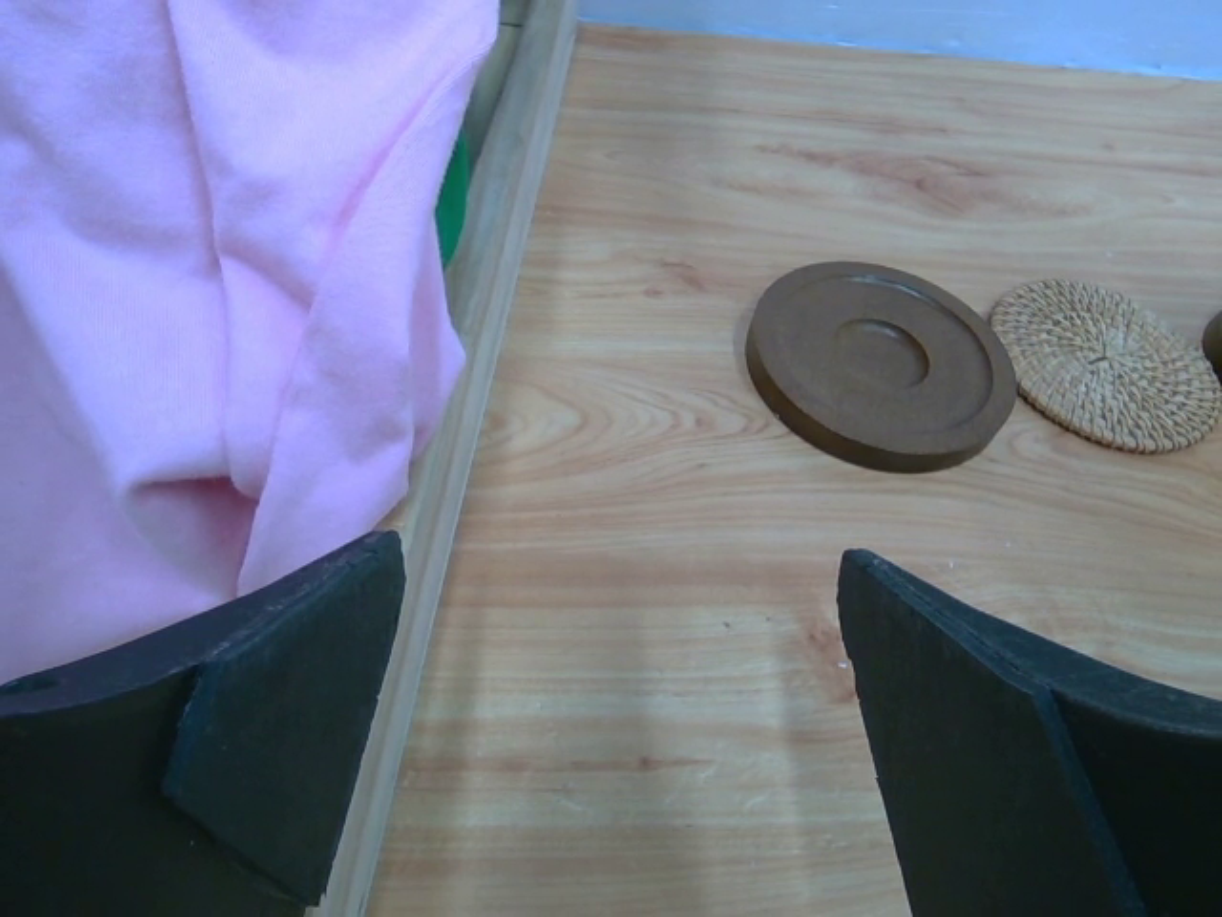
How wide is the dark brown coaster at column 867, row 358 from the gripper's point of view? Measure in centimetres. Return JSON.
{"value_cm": 10.6}
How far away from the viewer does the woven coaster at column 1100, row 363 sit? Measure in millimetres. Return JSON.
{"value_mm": 319}
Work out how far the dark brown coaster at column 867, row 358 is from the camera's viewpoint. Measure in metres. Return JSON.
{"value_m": 0.307}
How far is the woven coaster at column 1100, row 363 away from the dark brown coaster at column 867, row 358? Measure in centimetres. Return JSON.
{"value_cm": 10.6}
